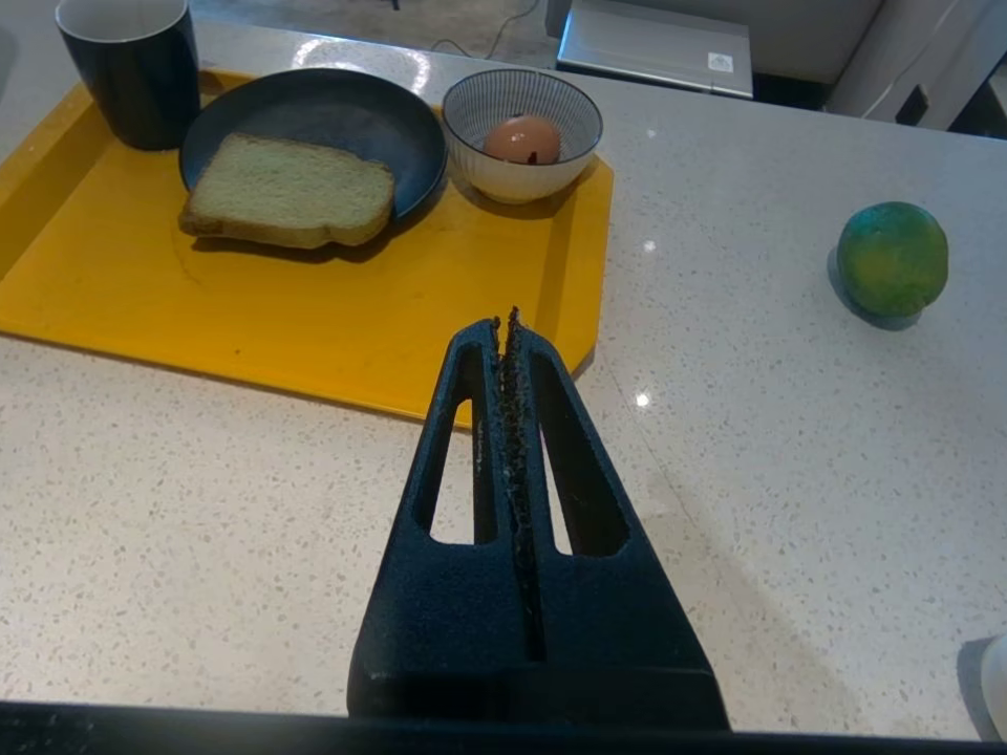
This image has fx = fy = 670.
- Which half of the photo, right or left, would you crop off to keep the lime?
- Left.
- Relative to the lime, is steering to the right a move toward or away from it?
- Toward.
